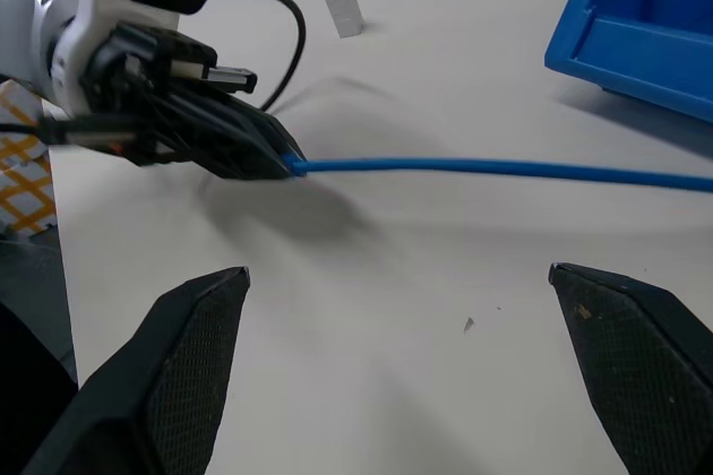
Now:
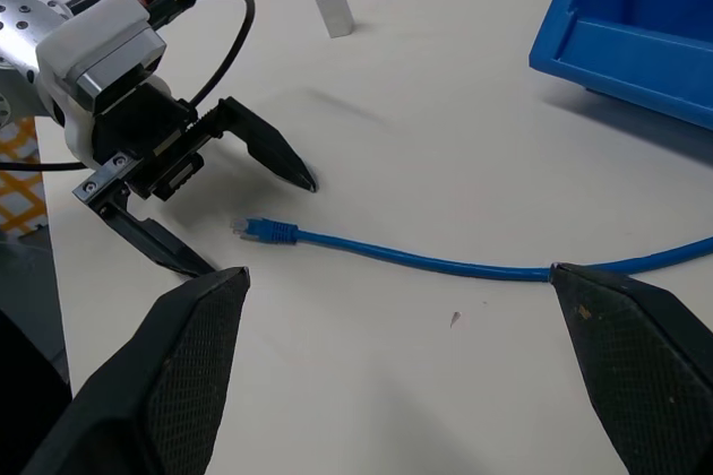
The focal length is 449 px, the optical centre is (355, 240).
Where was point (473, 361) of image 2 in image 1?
[485, 366]
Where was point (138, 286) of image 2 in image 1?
[145, 285]
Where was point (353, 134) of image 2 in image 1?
[363, 133]
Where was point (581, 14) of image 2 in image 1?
[598, 12]
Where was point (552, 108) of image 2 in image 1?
[567, 108]
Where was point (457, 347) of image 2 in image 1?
[468, 352]
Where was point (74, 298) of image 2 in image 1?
[80, 295]
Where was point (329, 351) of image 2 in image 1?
[337, 353]
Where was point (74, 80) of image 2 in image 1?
moved
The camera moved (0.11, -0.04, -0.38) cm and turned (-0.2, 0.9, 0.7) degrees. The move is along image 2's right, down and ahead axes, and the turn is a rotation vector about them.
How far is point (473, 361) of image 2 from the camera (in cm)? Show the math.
In image 1: (485, 366)
Lens distortion: small
With the camera's turn undone = (485, 366) rotated by (0.2, -0.9, -0.7) degrees = (479, 362)
Disparity in x = 479 - 473 = 6 px, too small to triangulate
Depth by eye ≈ 17.2 cm
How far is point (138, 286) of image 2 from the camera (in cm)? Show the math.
In image 1: (145, 285)
Lens distortion: small
With the camera's turn undone = (145, 285) rotated by (0.2, -0.9, -0.7) degrees = (137, 286)
Disparity in x = 137 - 138 = -1 px, too small to triangulate
Depth by eye ≈ 26.6 cm
